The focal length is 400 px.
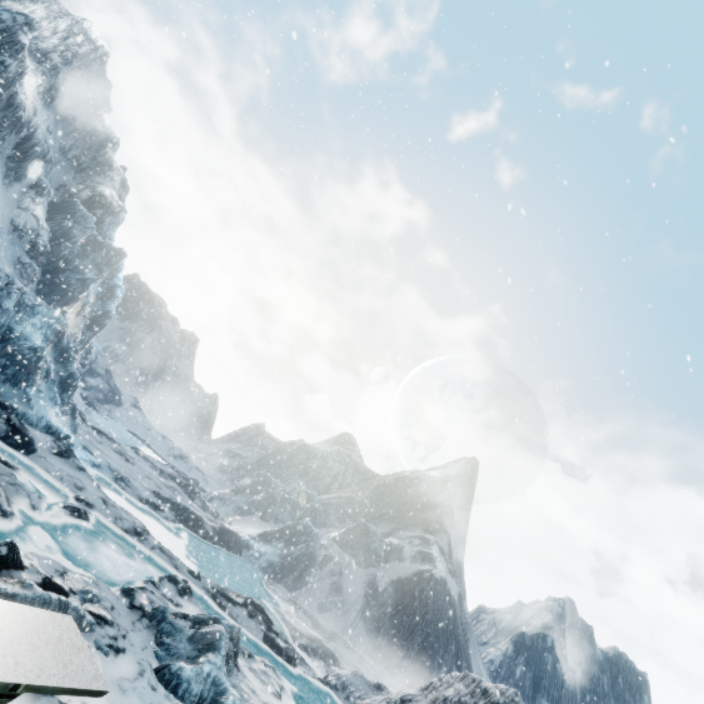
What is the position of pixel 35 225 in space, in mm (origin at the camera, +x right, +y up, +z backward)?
(-27467, 11030, -34610)

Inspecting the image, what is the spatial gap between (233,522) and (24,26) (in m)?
48.8

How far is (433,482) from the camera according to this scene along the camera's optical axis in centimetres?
7160

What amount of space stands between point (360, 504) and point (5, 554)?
60.0 meters

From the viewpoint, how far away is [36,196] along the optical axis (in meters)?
35.1

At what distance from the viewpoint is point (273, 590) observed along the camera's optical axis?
107ft

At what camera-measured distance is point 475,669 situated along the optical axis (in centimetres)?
4561

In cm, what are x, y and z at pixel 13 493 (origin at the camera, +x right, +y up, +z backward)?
(-1080, -448, -1301)

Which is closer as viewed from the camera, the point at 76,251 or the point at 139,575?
the point at 139,575

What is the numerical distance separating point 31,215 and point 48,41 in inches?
717

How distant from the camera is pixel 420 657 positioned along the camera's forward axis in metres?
38.6

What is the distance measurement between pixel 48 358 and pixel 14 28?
2440 centimetres

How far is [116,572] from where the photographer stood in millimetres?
14741

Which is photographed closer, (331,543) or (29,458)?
(29,458)

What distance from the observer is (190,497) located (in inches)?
1591

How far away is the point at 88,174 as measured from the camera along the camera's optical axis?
1710 inches

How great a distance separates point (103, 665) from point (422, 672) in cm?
3819

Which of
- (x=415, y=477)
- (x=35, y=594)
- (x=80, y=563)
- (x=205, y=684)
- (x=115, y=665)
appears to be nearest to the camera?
(x=35, y=594)

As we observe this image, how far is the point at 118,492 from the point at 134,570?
9.70 metres

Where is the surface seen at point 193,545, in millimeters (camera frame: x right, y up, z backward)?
(-10645, -12943, -27395)

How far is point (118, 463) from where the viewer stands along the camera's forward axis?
30.5 m

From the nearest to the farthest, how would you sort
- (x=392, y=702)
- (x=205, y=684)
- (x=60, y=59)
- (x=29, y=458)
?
1. (x=205, y=684)
2. (x=29, y=458)
3. (x=392, y=702)
4. (x=60, y=59)

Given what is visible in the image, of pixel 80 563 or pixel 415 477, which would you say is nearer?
pixel 80 563
